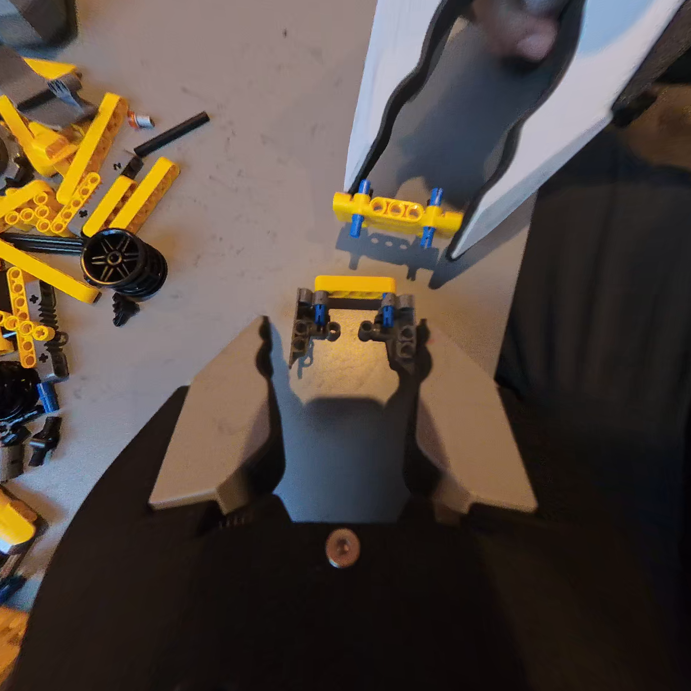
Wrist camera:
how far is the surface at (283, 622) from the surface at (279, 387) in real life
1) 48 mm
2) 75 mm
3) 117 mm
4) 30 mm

3

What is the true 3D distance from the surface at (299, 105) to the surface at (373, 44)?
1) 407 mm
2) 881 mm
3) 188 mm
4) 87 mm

4

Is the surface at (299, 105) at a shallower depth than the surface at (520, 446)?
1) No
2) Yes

1

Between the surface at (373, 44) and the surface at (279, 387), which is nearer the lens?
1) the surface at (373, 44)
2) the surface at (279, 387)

1

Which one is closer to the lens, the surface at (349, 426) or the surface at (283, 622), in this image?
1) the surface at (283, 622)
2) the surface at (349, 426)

1

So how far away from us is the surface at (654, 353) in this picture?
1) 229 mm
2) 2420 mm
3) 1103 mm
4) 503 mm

1

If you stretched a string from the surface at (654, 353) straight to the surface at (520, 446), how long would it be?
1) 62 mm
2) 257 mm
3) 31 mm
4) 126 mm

2

